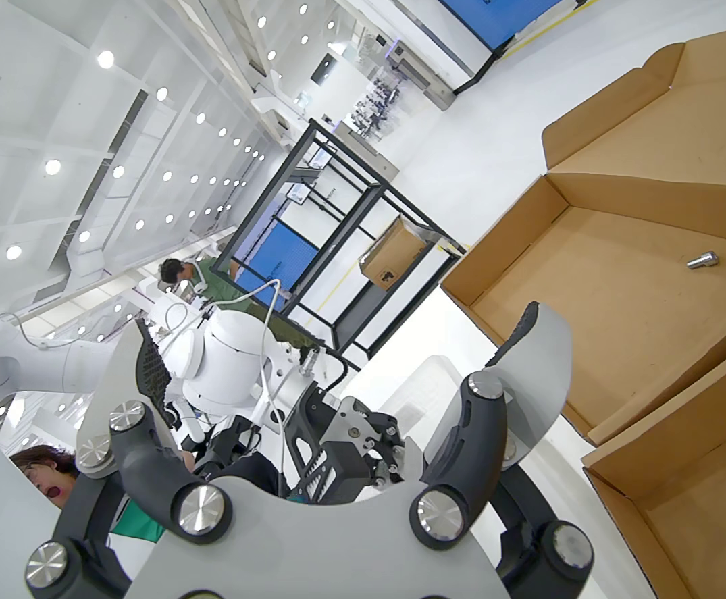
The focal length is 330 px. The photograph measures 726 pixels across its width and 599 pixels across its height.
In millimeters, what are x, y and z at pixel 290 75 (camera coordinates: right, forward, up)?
(-1249, 5162, 3660)

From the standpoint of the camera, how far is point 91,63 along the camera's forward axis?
9.349 feet

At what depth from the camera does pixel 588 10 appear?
2513 mm

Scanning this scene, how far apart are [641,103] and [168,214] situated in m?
6.299

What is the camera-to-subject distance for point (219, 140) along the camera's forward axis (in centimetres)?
537.7

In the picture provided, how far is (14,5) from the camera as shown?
1.969 metres

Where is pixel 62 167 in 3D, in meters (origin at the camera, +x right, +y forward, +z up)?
(-3.374, 3.213, 1.473)

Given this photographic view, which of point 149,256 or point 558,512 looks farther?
point 149,256

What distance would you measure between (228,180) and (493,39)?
14.778 ft

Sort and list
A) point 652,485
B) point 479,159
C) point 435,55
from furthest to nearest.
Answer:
point 435,55 > point 479,159 > point 652,485

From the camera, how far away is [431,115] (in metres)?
4.816

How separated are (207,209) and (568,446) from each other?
6358mm

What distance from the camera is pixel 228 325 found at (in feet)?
1.049

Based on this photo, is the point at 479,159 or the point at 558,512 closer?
the point at 558,512

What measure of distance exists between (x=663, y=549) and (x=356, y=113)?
5759mm

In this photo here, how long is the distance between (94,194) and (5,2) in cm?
235.4

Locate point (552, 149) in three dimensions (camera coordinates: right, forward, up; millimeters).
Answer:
(261, 463, 206)

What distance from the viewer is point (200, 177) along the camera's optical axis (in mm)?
5487

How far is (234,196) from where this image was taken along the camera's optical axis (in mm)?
5695

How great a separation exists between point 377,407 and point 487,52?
15.830 ft

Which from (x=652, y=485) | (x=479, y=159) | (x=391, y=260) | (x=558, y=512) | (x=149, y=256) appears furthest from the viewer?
(x=149, y=256)

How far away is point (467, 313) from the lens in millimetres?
479

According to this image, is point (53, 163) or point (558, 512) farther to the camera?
point (53, 163)
